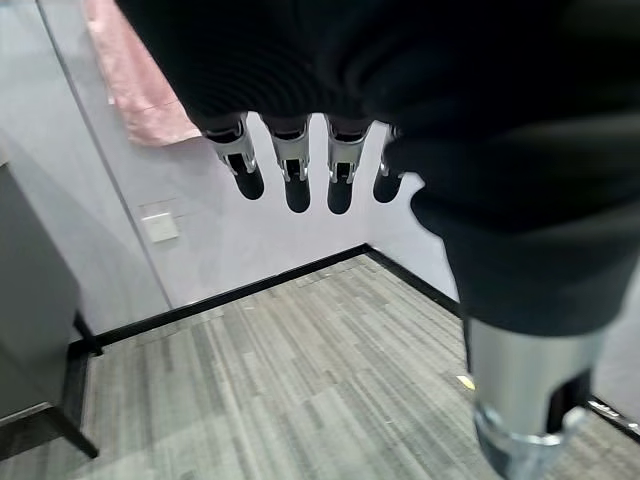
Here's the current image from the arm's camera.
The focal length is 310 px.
* **how much farther pixel (84,323) is than pixel (82,157):** 18.6 centimetres.
* **depth reading for pixel (547,350):** 7.0 centimetres.
* **pixel (337,258) depth estimate:** 145.2 centimetres.
* **closer one (pixel (213,356), pixel (148,442)):** Pixel (148,442).
* **pixel (557,450) range from camera:** 8.5 centimetres.
* **range pixel (82,157) to pixel (337,258):** 97.0 centimetres.
